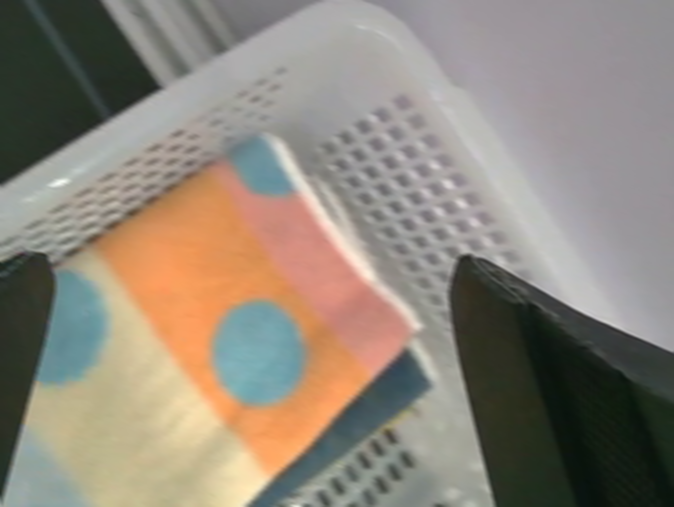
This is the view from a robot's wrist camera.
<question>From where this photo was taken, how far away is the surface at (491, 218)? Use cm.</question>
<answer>31.5 centimetres.</answer>
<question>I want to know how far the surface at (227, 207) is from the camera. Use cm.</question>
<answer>31.4 centimetres.</answer>
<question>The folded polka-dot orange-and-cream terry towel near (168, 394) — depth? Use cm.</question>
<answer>29.9 centimetres.</answer>
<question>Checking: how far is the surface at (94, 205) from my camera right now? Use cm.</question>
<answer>25.9 centimetres.</answer>
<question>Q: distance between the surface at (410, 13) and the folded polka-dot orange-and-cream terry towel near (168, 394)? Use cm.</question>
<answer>19.1 centimetres.</answer>
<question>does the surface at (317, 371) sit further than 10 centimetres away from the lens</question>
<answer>Yes.</answer>
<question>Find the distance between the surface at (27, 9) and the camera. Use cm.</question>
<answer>32.6 centimetres.</answer>
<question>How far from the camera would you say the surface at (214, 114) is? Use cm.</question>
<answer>26.9 centimetres.</answer>
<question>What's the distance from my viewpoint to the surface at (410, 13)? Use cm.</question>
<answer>29.4 centimetres.</answer>
